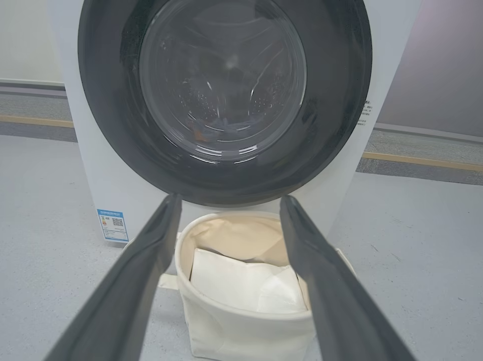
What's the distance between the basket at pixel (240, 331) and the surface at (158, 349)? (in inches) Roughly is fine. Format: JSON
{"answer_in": 9}

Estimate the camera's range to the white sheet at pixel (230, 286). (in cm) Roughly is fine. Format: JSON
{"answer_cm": 55}

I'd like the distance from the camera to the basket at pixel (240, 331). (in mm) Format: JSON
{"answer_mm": 413}

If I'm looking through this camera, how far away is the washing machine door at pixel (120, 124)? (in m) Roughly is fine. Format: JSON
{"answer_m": 0.45}

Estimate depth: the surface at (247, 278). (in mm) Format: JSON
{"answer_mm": 593}

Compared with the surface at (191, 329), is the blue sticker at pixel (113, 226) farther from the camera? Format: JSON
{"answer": true}

